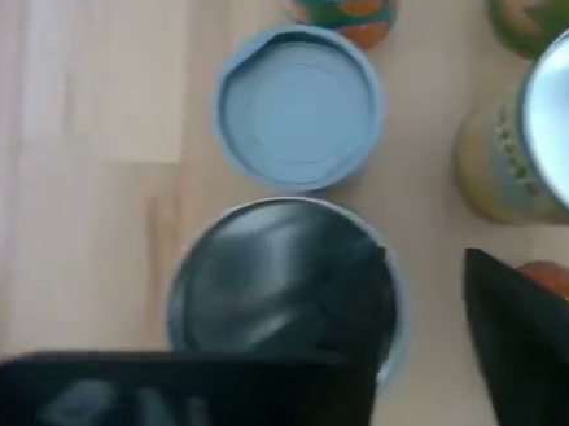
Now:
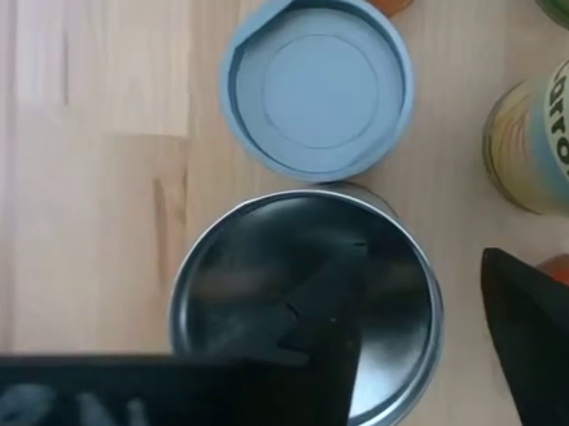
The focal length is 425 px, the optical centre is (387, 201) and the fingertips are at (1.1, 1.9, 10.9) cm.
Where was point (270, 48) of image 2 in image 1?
[256, 77]
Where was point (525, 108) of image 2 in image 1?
[484, 126]
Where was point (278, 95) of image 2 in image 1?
[263, 117]
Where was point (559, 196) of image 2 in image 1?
[512, 199]
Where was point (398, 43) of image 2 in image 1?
[368, 71]
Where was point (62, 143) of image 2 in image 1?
[62, 170]
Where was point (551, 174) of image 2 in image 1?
[503, 179]
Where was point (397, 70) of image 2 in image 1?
[365, 93]
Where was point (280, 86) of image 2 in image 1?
[265, 109]
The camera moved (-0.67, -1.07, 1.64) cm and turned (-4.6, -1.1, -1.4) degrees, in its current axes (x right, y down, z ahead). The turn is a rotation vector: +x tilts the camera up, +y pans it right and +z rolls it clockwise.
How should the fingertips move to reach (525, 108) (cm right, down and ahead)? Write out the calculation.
In image 1: (484, 126)
Lens distortion: small
With the camera's turn undone = (484, 126) rotated by (4.6, 1.1, 1.4) degrees = (497, 92)
Shift in x = 497 - 525 = -28 px
Pixels from centre = 497 - 387 = 110 px
Depth = (focal length · move right - pixels from centre · move ahead) / shift = (425 · (-0.67) - 110 · 1.64) / (-28) = (-284.75 - 180.4) / (-28) = -465.15 / (-28) = 16.6 cm
Right of the camera = (x - centre x) · depth / focal length = (525 - 387) · 16.6 / 425 = 5.4 cm
Down from the camera = (y - centre y) · depth / focal length = (108 - 201) · 16.6 / 425 = -3.6 cm
Offset = (right, down, depth) - fingertips = (5.4, -3.6, 16.6) - (1.1, 1.9, 10.9) = (4.3, -5.5, 5.7) cm
Is that point where the fingertips would close? no
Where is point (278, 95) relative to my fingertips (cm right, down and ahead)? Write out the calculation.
In image 1: (263, 117)
Lens distortion: small
With the camera's turn undone = (263, 117) rotated by (4.6, 1.1, 1.4) degrees = (272, 78)
Shift in y = 78 - 95 = -17 px
Pixels from centre = 78 - 201 = -123 px
Depth = (focal length · move down - pixels from centre · move ahead) / shift = (425 · (-1.07) - (-123) · 1.64) / (-17) = (-454.75 - (-201.72)) / (-17) = -253.03 / (-17) = 14.9 cm
Right of the camera = (x - centre x) · depth / focal length = (278 - 387) · 14.9 / 425 = -3.8 cm
Down from the camera = (y - centre y) · depth / focal length = (95 - 201) · 14.9 / 425 = -3.7 cm
Offset = (right, down, depth) - fingertips = (-3.8, -3.7, 14.9) - (1.1, 1.9, 10.9) = (-4.9, -5.6, 4.0) cm
Is that point where the fingertips would close? no
